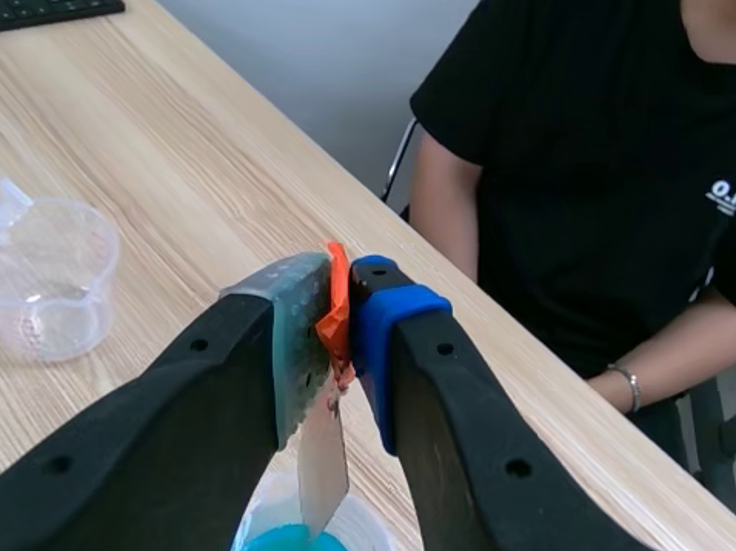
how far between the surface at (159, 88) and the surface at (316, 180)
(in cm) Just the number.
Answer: 20.5
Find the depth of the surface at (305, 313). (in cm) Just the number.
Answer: 11.6
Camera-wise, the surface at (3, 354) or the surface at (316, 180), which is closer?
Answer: surface at (3, 354)
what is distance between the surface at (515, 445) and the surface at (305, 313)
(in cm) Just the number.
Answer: 5.6
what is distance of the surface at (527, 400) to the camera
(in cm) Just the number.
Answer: 50.7
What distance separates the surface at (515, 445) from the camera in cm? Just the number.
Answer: 6.9
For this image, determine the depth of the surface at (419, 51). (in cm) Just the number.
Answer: 92.4
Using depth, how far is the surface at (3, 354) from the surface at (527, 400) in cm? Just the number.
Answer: 40.2
